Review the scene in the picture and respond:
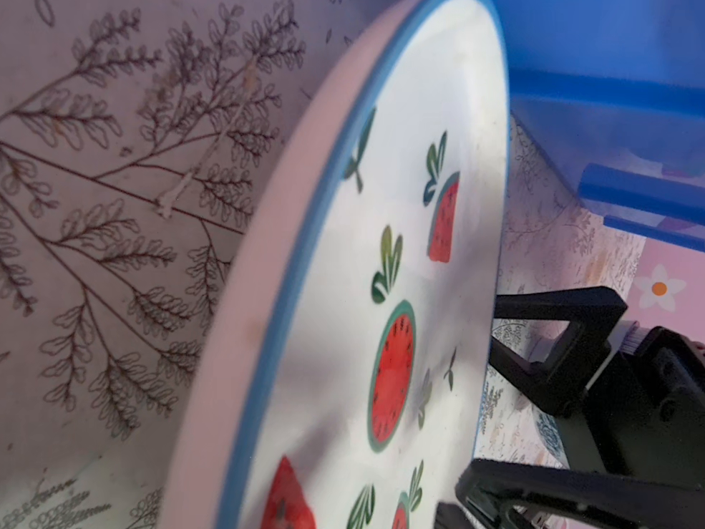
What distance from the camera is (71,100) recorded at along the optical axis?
8.7 cm

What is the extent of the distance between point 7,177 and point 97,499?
2.97 inches

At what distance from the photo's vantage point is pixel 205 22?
0.103 m

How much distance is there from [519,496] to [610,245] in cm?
41.7

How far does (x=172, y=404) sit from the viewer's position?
4.91 inches

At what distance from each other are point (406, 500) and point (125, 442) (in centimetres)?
10.6

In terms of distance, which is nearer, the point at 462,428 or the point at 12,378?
the point at 12,378

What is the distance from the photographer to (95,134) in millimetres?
92

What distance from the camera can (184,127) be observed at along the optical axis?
10.6cm

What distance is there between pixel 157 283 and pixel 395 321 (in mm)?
67

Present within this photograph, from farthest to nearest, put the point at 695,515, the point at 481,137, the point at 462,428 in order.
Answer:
the point at 462,428
the point at 481,137
the point at 695,515

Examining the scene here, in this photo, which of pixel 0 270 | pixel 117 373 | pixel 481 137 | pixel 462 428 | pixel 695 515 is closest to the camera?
pixel 0 270

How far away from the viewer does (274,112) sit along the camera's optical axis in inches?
4.89

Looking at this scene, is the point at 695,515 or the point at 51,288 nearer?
the point at 51,288

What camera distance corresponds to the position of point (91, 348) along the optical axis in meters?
0.103

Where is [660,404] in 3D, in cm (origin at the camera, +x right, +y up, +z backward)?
(12.0, -5.1, -19.6)

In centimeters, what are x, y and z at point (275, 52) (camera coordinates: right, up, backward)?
(-2.0, 5.0, -11.9)

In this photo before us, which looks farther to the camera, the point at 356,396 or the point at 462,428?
the point at 462,428

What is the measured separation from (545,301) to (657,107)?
108 mm

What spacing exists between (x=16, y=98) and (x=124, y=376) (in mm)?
61

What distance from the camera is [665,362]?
21.7 centimetres

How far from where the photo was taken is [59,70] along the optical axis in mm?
84

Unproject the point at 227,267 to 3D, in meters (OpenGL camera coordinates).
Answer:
(-0.034, -0.001, -0.127)
